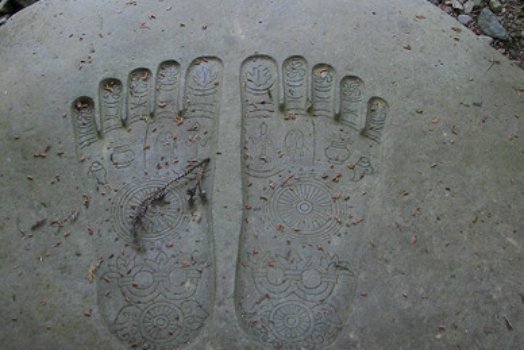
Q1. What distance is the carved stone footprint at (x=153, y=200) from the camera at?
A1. Approximately 117.1 cm

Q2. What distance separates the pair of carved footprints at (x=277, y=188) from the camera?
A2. Approximately 118.5 cm

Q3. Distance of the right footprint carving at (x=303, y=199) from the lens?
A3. Approximately 117.5 cm

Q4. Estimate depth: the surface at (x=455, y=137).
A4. Approximately 119.4 cm

